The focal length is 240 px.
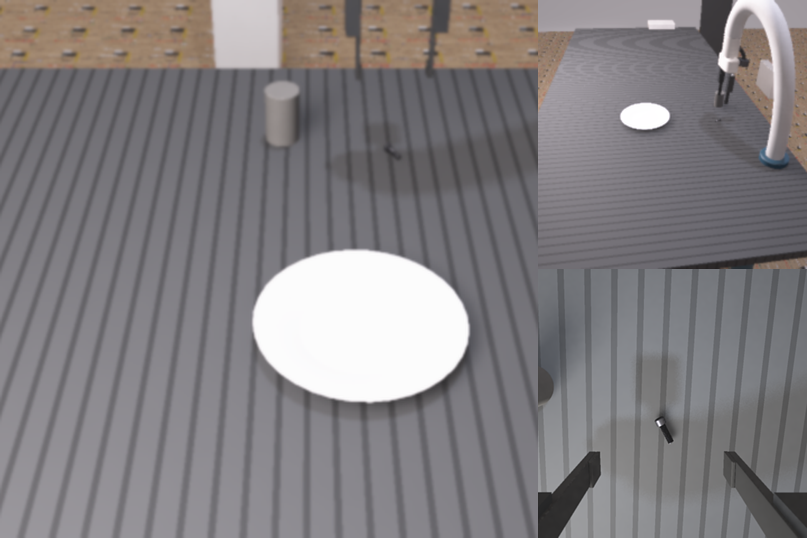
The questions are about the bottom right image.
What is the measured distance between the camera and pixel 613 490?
22.9 centimetres

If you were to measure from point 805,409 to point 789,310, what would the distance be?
3.53 inches

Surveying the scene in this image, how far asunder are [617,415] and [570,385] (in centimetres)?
5.0

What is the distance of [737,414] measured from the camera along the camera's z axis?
0.223 meters

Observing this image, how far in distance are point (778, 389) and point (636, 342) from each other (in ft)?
0.439

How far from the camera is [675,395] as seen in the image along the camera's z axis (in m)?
0.217

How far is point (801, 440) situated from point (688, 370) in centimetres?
12.6

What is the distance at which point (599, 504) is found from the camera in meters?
0.231

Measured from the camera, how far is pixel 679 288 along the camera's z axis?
20.1 cm

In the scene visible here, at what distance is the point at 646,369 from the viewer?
21.1 cm

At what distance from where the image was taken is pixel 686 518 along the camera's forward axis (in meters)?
0.239

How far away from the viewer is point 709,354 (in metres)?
0.212

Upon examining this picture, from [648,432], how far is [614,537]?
0.379 feet

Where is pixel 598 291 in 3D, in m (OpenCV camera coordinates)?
(-0.062, -0.094, 0.197)

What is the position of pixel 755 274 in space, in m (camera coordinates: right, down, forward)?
(0.069, -0.107, 0.203)

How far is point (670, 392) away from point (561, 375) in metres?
0.098

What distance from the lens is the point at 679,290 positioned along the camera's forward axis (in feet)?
0.660

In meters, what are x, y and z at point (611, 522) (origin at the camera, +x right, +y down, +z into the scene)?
(-0.061, 0.118, 0.235)
